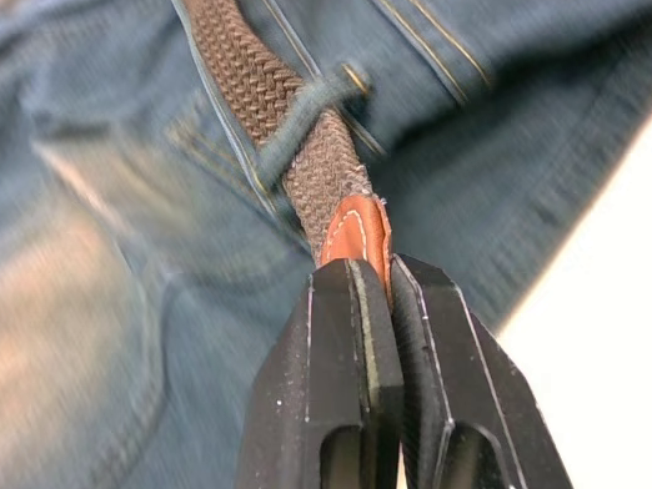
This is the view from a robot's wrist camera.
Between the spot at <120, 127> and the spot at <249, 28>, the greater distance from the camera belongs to the spot at <120, 127>.
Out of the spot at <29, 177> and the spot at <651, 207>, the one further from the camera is the spot at <29, 177>.
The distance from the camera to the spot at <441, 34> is 6 inches.
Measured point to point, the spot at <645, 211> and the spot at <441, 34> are 3 inches apart.
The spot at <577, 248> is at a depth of 6 inches.
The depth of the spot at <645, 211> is 6 inches.
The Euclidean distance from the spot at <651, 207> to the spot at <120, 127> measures 8 inches.
